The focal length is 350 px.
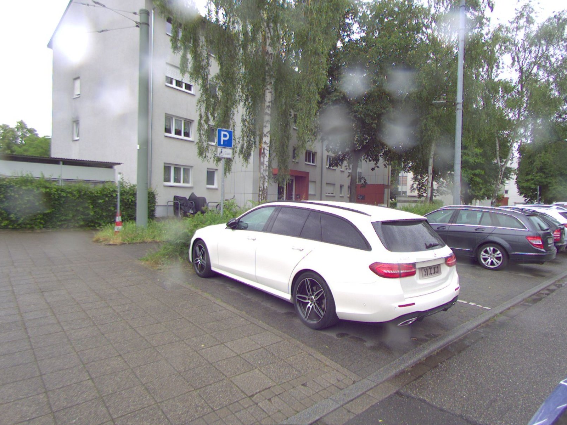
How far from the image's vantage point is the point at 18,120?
6830cm

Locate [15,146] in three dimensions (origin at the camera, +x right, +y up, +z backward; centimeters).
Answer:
(-4964, 1179, -6586)

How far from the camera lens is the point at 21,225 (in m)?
11.3

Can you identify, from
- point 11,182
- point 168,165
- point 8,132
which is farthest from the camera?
point 8,132

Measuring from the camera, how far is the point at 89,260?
24.0ft

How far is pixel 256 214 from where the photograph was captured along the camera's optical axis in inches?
219

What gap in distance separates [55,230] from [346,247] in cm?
1118

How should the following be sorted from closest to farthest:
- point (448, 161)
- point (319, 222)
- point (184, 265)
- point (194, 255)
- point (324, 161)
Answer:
point (319, 222) < point (194, 255) < point (184, 265) < point (448, 161) < point (324, 161)

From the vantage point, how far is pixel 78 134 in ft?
72.8

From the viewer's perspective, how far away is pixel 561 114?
1152 inches

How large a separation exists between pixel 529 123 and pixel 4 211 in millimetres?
33985

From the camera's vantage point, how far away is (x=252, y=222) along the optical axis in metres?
5.48

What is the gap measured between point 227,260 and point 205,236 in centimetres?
82

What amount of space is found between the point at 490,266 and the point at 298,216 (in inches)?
238

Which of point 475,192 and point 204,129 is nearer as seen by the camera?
point 204,129

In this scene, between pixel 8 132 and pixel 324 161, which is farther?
pixel 8 132

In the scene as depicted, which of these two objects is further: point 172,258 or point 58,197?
point 58,197

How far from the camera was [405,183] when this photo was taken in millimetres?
62942

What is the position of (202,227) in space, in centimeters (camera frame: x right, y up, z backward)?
(-153, -28, -668)

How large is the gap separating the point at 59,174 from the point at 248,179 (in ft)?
36.3

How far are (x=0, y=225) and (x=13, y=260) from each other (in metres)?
5.32

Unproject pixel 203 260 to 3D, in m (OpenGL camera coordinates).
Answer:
(-1.45, -0.84, -6.43)

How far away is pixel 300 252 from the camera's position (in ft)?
14.6
